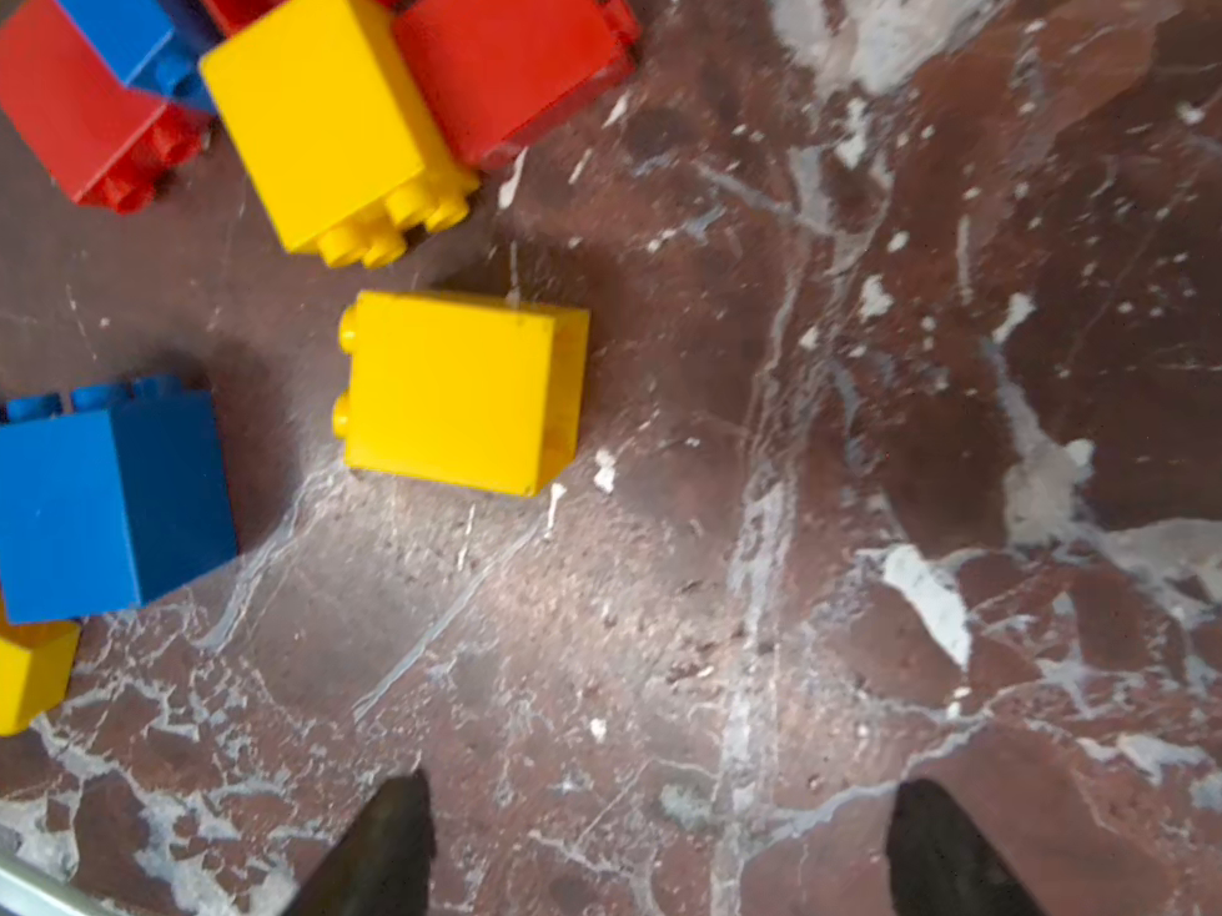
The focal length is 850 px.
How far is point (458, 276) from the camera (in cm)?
18.9
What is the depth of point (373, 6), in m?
0.17
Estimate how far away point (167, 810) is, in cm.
20.9
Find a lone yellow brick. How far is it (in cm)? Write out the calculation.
Location: (459, 389)
Edges: (448, 483), (469, 296)
Apparent span = √((469 - 448)² + (483 - 296)²) = 188 px
Real span ≈ 3.3 cm
Distance from the camera = focal length × real span / apparent span = 850 × 3.3 / 188 = 14.9 cm
